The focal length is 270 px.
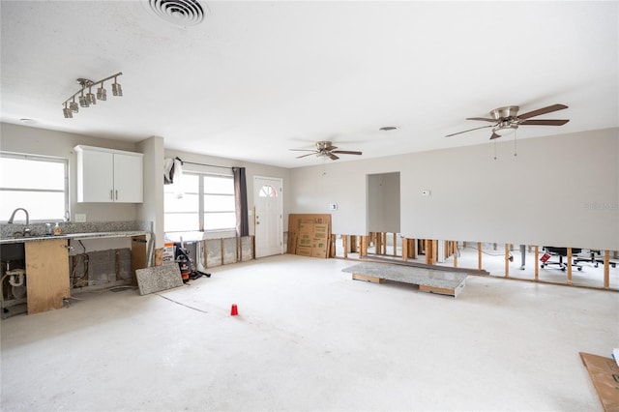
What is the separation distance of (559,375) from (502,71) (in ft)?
8.62

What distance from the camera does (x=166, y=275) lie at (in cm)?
468

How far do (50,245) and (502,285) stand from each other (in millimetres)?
7006

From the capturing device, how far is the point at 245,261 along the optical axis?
6898 millimetres

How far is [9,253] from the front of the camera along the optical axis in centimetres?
350

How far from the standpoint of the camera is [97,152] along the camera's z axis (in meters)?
4.34

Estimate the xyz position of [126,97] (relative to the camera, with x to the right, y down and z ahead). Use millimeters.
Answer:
(-2014, -1196, 2988)

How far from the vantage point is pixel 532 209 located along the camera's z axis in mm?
4957

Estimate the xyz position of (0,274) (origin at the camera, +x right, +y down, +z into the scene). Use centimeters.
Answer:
(-411, 91, 362)

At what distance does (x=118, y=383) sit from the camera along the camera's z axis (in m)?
2.12

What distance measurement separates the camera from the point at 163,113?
3.52 m

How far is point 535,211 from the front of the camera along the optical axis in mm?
4934

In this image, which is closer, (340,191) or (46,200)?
(46,200)

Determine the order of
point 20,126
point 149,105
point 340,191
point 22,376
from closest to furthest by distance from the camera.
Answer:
point 22,376 < point 149,105 < point 20,126 < point 340,191

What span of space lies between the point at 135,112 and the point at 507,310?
547 centimetres

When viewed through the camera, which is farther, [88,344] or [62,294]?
[62,294]

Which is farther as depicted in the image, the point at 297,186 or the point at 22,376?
the point at 297,186

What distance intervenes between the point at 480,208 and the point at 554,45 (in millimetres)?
3897

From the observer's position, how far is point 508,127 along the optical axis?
3457mm

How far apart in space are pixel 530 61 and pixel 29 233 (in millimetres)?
6319

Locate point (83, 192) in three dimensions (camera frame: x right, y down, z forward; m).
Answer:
(-3.46, -0.20, 4.17)

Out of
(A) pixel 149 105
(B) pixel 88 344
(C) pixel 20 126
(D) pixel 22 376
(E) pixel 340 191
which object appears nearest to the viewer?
(D) pixel 22 376

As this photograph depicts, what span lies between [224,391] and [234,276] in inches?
138
